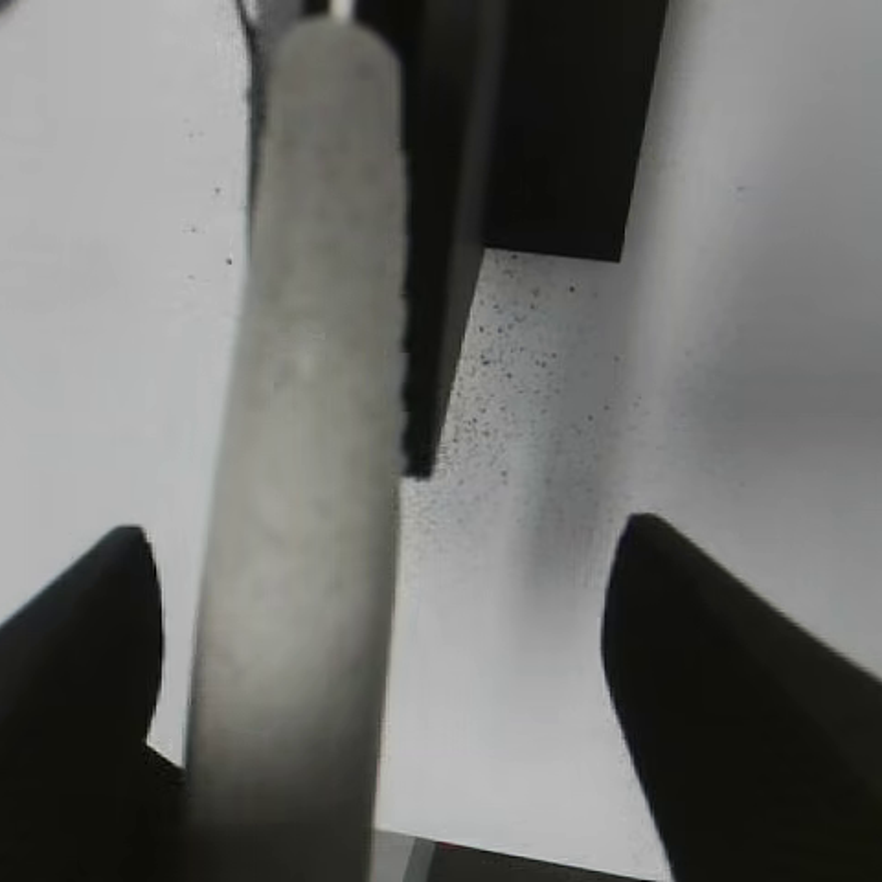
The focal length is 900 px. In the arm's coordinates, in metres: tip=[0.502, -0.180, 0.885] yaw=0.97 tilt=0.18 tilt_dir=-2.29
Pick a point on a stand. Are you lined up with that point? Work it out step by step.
Stand: at (561, 147)
Spot straight below the gripper: (386, 595)
Offset right in the picture: about 0.021 m
Offset up in the picture: about 0.046 m
Picture right, in the arm's axes = (cos(yaw), sin(yaw)) = (cos(0.97), sin(0.97)) = (0.565, 0.825)
Picture up, in the arm's axes = (-sin(yaw), cos(yaw)) = (-0.825, 0.565)
Move = offset right * picture right + offset up * picture up = 0.021 * (0.565, 0.825) + 0.046 * (-0.825, 0.565) = (-0.026, 0.043) m
Goal = tip + move = (0.502, -0.180) + (-0.026, 0.043) = (0.476, -0.137) m
Length of the move = sqrt((-0.026)^2 + 0.043^2) = 0.050 m
Lined up (within 0.02 m)? 0.050 >= 0.02, so no
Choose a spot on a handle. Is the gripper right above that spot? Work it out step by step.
Handle: at (304, 498)
Spot straight below the gripper: (386, 595)
Offset right in the picture: about -0.001 m
Offset up in the picture: about 0.035 m
Picture right, in the arm's axes = (cos(yaw), sin(yaw)) = (cos(0.97), sin(0.97)) = (0.565, 0.825)
Picture up, in the arm's axes = (-sin(yaw), cos(yaw)) = (-0.825, 0.565)
Move = offset right * picture right + offset up * picture up = -0.001 * (0.565, 0.825) + 0.035 * (-0.825, 0.565) = (-0.029, 0.019) m
Goal = tip + move = (0.502, -0.180) + (-0.029, 0.019) = (0.473, -0.161) m
Length of the move = sqrt((-0.029)^2 + 0.019^2) = 0.035 m
Lined up (within 0.02 m)? 0.035 >= 0.02, so no
